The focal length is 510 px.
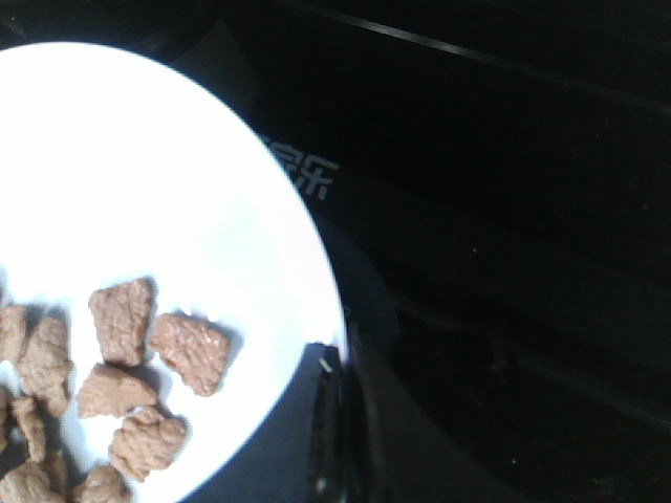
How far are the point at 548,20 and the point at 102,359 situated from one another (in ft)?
0.616

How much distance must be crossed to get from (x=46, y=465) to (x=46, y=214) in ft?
0.236

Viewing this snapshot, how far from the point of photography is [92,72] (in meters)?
0.128

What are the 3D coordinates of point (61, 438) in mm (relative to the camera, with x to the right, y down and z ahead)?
(-79, 58, 152)

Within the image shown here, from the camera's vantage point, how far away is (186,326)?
0.467ft

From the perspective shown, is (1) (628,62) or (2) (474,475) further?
(1) (628,62)

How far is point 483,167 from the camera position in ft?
0.599

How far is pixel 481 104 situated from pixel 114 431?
0.521ft

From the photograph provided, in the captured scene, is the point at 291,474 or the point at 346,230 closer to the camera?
the point at 291,474

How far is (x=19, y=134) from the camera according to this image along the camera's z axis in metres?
0.146

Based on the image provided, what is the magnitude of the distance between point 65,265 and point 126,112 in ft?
0.178

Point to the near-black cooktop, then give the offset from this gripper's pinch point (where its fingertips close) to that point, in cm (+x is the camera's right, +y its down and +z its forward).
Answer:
[503, 157], offset (5.7, -6.1, 6.5)

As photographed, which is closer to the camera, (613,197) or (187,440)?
(187,440)

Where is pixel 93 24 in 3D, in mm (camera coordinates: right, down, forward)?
(-107, -97, 234)

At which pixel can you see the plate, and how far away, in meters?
(158, 189), 0.141 meters

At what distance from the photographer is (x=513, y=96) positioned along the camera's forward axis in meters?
0.185

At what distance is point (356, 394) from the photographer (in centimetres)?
9.1

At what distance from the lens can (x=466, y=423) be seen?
165 millimetres

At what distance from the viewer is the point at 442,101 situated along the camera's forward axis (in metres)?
0.190
